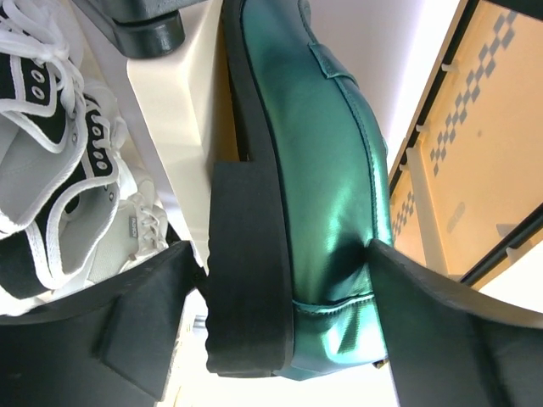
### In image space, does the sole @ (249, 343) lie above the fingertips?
No.

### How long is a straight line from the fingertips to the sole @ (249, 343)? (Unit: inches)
Roughly 1.7 inches.

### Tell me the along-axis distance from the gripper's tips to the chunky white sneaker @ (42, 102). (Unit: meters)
Around 0.105 meters forward.

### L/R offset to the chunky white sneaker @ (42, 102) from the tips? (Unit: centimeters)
I'd say 15.4 centimeters to the left.

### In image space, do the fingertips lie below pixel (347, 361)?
No.

